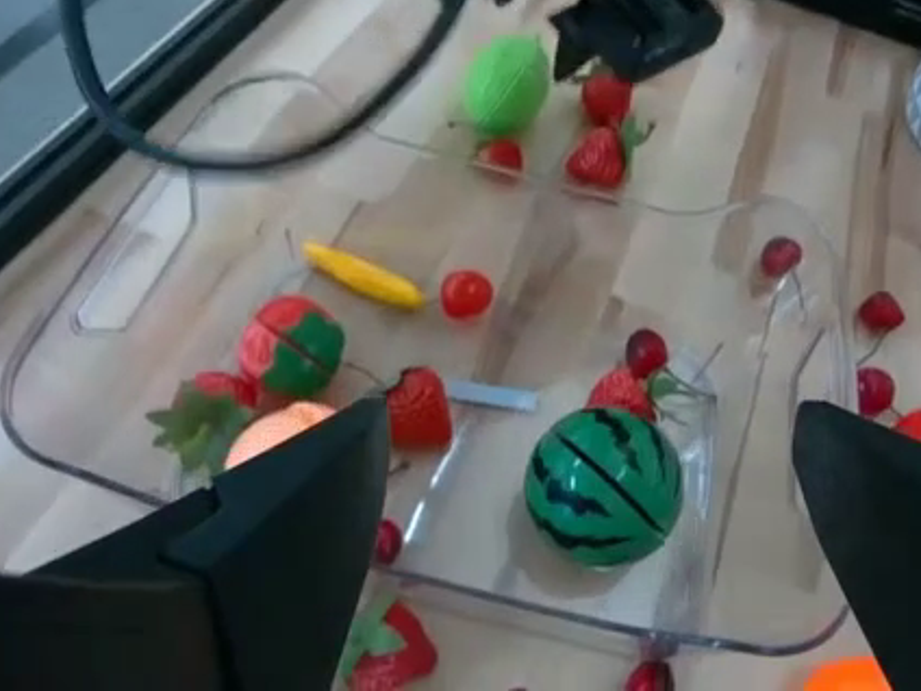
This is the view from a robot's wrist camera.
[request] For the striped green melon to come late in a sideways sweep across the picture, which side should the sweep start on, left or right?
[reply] left
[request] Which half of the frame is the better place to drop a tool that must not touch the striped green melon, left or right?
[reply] left
